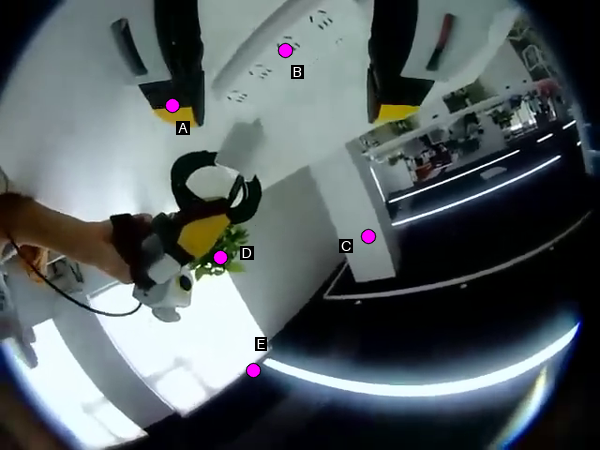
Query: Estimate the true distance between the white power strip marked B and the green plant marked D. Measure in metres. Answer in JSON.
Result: {"estimate_m": 0.85}
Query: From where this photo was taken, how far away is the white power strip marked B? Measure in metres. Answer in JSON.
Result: {"estimate_m": 0.15}
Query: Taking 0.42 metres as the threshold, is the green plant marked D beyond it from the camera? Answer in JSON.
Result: {"estimate": true}
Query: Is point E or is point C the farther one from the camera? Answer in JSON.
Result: {"estimate": "point C"}
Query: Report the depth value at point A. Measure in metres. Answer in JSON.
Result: {"estimate_m": 0.07}
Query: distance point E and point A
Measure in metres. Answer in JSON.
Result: {"estimate_m": 2.86}
